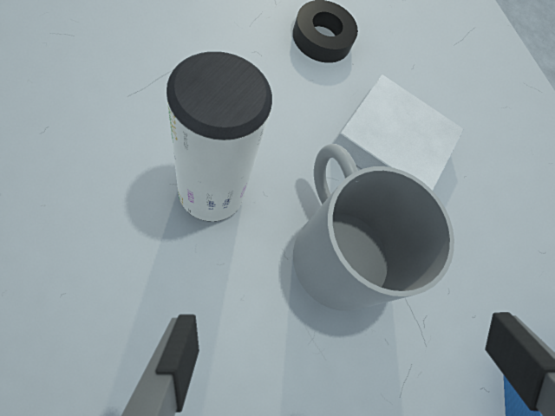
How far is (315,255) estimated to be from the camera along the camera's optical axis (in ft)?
0.812

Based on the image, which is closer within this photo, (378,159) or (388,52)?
(378,159)

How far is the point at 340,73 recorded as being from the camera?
1.247 ft

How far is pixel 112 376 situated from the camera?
0.248 metres

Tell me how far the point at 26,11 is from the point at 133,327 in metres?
0.295

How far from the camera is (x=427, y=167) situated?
0.327m

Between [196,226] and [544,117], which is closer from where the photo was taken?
[196,226]

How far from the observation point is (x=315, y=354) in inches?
10.97

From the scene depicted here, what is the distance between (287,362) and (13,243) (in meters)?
0.214

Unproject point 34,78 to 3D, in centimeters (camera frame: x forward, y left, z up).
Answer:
(31.1, 20.3, 10.8)

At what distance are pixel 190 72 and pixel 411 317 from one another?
0.817ft

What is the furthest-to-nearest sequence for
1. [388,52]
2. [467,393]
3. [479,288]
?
[388,52] > [479,288] > [467,393]

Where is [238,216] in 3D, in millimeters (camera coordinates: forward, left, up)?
(305, 32, -7)

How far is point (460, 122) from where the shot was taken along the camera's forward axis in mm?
389

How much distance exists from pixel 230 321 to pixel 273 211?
9.4cm

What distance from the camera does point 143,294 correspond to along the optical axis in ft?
0.884

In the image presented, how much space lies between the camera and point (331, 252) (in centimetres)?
22.1
